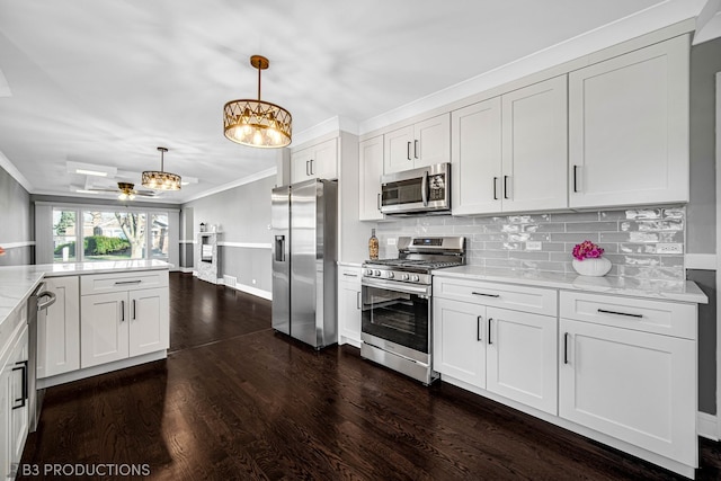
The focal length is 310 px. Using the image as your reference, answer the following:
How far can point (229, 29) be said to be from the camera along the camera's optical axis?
204 centimetres

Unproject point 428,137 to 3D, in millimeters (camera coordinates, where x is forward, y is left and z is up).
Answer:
(3051, -668, 1004)

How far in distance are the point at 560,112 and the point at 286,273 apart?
3.17 metres

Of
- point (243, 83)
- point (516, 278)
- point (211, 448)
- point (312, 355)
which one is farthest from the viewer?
point (312, 355)

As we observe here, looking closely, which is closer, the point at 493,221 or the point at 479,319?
the point at 479,319

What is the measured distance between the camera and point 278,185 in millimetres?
4402

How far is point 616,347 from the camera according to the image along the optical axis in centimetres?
177

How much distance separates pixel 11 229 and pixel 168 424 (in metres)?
6.39

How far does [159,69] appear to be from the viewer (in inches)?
99.2

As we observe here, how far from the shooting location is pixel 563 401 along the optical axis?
6.43 ft

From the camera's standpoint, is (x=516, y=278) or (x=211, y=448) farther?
(x=516, y=278)

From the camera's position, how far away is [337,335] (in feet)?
12.0

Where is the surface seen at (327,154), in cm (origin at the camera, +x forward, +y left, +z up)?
(372, 40, 102)

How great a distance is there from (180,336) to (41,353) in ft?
5.14

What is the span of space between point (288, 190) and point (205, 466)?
2.83 metres

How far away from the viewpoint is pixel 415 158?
124 inches

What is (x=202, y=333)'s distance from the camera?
4.00 metres

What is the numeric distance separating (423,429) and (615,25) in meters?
2.89

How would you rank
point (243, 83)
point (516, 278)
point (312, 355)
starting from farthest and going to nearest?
point (312, 355), point (243, 83), point (516, 278)

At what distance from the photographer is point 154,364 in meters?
3.04

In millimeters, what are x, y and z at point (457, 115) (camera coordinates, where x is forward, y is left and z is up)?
(2828, -885, 1136)

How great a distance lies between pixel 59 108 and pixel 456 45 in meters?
3.97

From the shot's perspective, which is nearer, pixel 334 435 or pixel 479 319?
pixel 334 435
